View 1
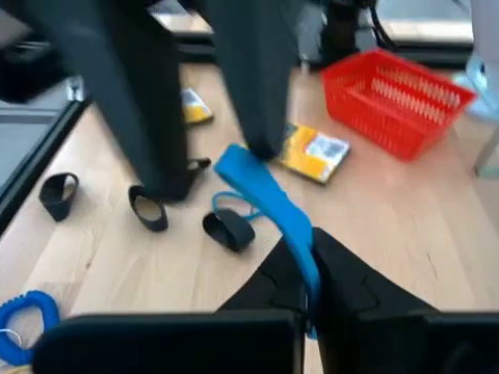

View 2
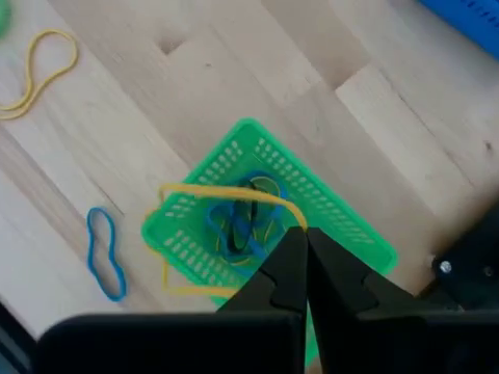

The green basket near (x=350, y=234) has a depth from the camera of 27.5 centimetres.
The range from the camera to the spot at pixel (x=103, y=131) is 28.8 centimetres.
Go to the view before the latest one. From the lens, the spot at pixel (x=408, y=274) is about 27.9 centimetres away.
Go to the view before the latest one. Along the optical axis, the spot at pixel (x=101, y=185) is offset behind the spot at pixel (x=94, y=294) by 8.3 centimetres.
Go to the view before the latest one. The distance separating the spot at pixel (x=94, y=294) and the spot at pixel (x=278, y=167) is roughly 21.1 centimetres.
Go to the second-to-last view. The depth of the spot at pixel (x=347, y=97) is 38.4 centimetres.
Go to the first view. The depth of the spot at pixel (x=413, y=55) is 50.5 centimetres.
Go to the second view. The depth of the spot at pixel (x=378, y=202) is 28.6 centimetres.
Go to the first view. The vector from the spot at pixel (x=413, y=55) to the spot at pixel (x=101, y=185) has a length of 47.9 centimetres.
